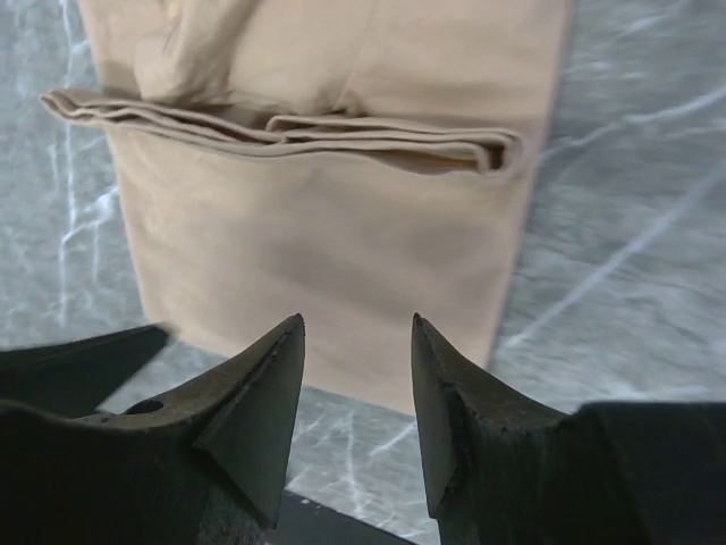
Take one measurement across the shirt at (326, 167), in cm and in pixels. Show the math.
True span ~ 24.3 cm
Endpoints: (45, 98), (525, 216)
Span in pixels = sqrt((525 - 45)**2 + (216 - 98)**2) = 494 px
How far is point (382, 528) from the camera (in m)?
0.401
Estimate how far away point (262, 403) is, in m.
0.095
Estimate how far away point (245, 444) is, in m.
0.083
